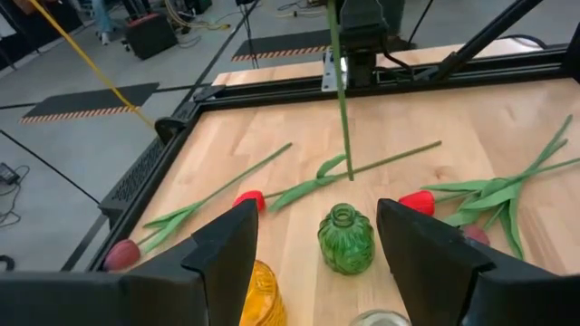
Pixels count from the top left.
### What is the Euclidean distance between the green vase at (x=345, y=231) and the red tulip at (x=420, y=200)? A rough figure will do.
Roughly 5 inches

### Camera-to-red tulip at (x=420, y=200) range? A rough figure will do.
Roughly 14 inches

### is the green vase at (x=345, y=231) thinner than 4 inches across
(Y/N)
Y

